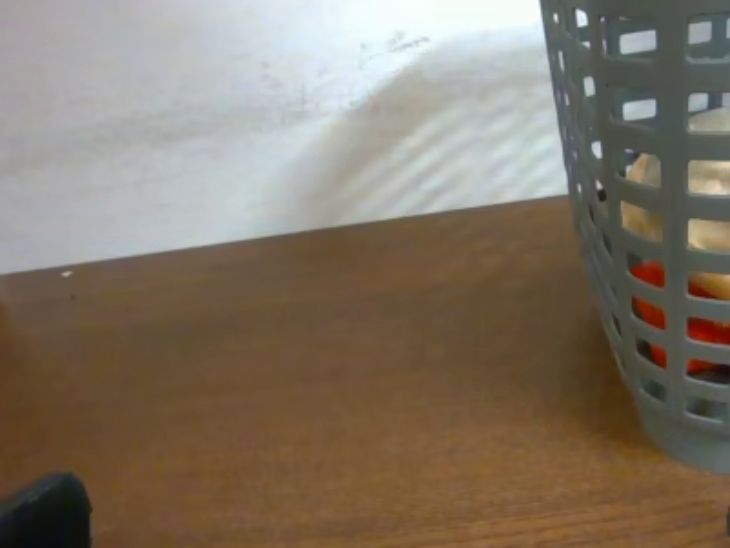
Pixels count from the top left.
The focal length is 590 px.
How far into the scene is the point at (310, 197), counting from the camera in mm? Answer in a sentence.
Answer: Its depth is about 640 millimetres.
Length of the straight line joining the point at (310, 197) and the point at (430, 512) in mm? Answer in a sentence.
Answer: The distance is about 409 millimetres.
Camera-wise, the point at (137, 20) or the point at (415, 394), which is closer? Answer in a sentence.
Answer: The point at (415, 394) is the nearer one.
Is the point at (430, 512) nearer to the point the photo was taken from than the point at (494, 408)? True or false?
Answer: True
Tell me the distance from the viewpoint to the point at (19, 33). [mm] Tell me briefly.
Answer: Approximately 601 millimetres.
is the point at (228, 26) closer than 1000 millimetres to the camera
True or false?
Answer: True
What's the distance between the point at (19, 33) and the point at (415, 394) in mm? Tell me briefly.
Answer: Just about 515 millimetres.
